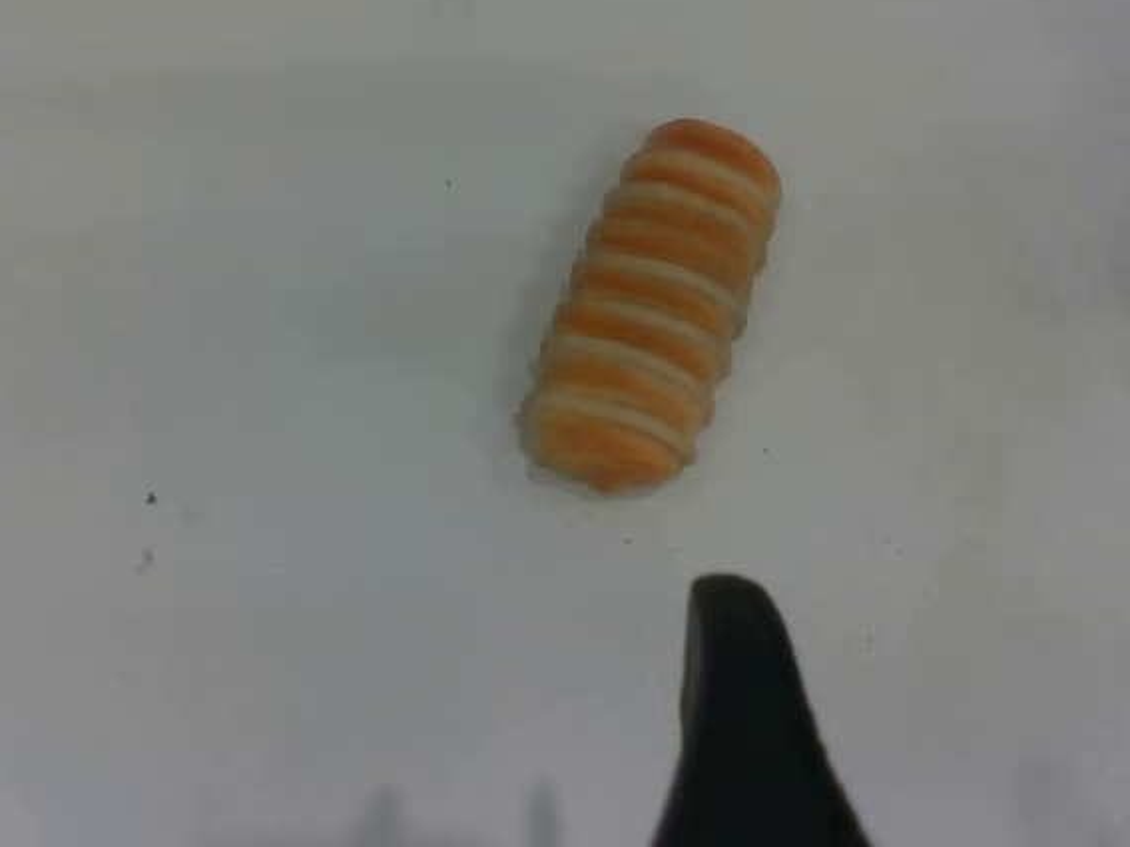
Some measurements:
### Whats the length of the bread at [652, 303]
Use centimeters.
13.0 cm.

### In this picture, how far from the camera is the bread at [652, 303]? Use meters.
0.383 m.

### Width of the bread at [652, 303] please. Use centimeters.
5.9 cm.

